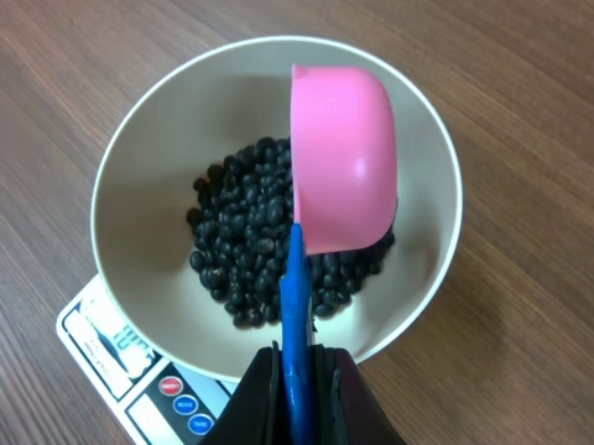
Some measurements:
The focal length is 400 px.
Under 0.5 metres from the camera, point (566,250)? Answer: Yep
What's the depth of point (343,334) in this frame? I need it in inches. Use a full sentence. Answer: Point (343,334) appears at a camera distance of 8.0 inches.
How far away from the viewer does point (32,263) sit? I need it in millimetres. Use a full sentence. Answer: Point (32,263) has a depth from the camera of 296 millimetres.
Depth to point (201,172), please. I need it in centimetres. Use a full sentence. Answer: Seen from the camera, point (201,172) lies at a depth of 24.7 centimetres.
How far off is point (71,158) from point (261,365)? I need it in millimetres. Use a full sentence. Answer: Between point (261,365) and point (71,158), the distance is 307 millimetres.
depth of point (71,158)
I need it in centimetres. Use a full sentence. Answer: The depth of point (71,158) is 32.2 centimetres.
